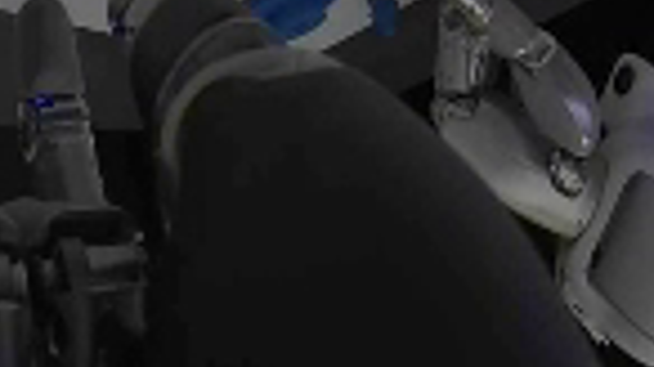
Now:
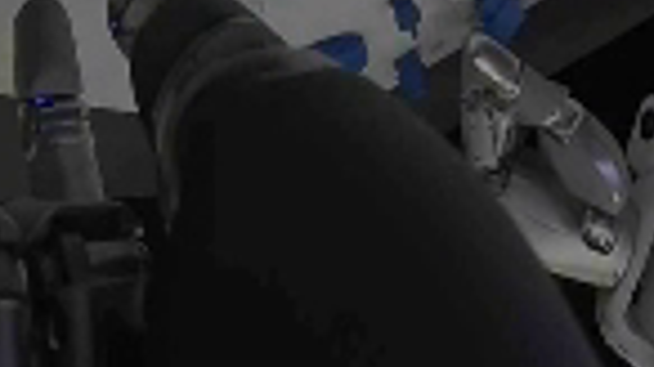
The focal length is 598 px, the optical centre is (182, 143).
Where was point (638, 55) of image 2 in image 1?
[614, 17]
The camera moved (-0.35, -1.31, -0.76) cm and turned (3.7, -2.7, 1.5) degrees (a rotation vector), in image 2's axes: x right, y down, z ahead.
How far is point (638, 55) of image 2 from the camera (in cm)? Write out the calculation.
Match in image 1: (614, 17)
Lens distortion: too large to triangulate
Depth by eye: about 103.5 cm
